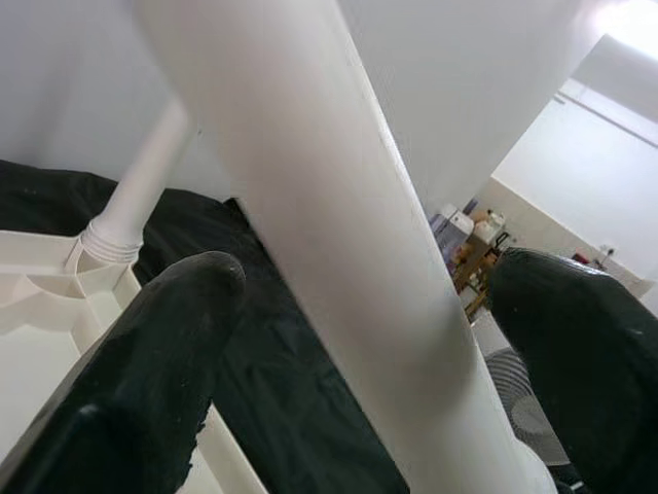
> Estimate depth: pixel (x=463, y=422). Give it in m. A rough figure will do.
The camera is 0.09 m from pixel (x=463, y=422).
> Using depth, how far is pixel (x=485, y=478) from pixel (x=336, y=70), in m? A rough figure will do.
0.10 m or so.
> Out of pixel (x=485, y=478) and pixel (x=25, y=312), which is closer in?
That would be pixel (x=485, y=478).
> Find the real distance, not the image one, between pixel (x=25, y=312) and pixel (x=414, y=400). Give it in m. A rough figure will do.
Roughly 0.37 m in a straight line.
> I want the one farther from the camera, pixel (x=584, y=400) or pixel (x=414, y=400).
Pixel (x=414, y=400) sits farther back.
